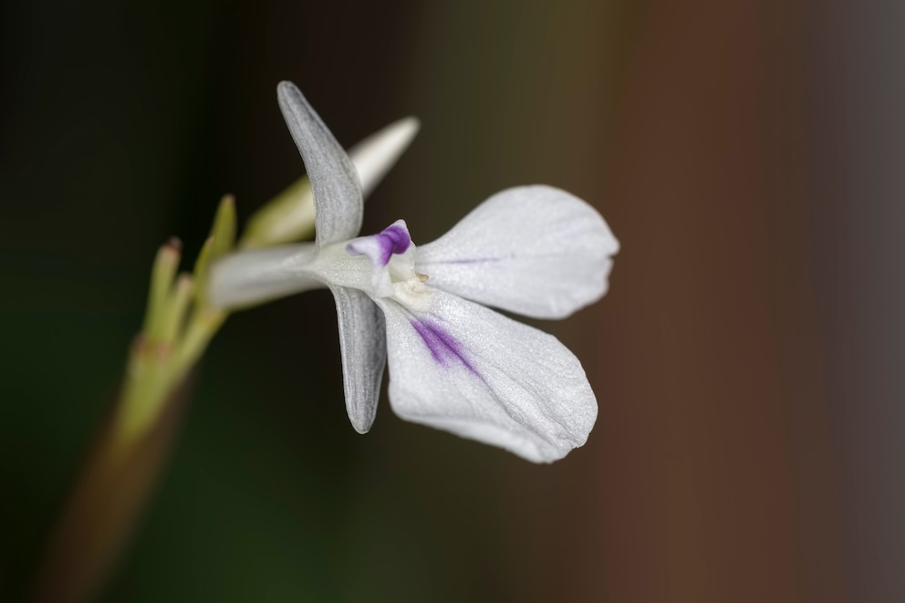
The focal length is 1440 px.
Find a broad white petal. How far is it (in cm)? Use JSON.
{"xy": [487, 379], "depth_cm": 9.0}
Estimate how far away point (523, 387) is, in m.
0.090
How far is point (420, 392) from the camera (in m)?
0.085
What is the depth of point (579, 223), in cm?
9.7
